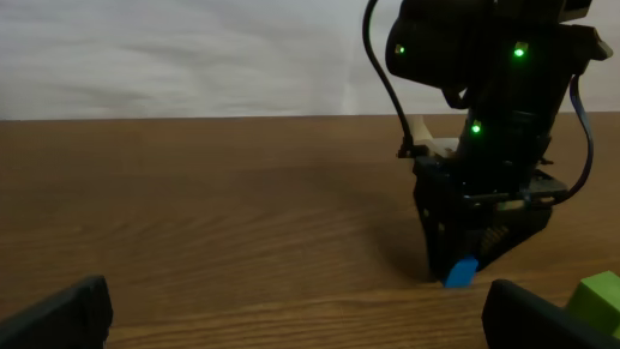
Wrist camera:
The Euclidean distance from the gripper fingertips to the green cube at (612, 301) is 22.7 centimeters.
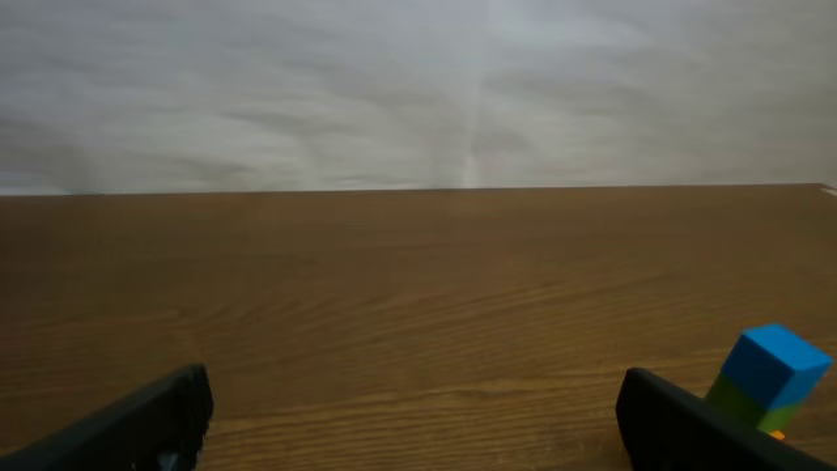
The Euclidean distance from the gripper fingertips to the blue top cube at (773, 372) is 22.3 centimeters.
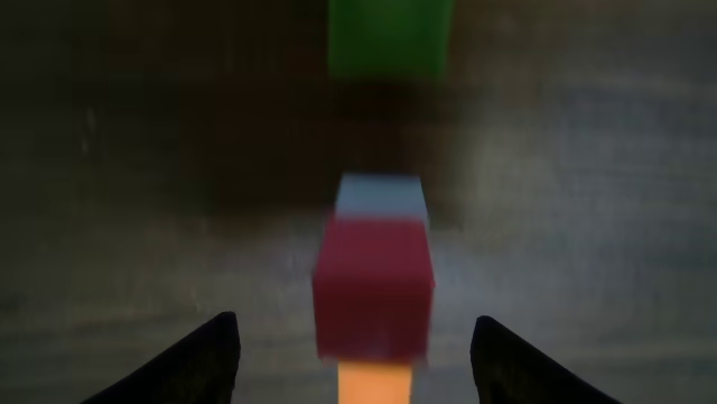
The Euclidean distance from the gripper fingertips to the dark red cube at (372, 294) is 2.7 centimeters.
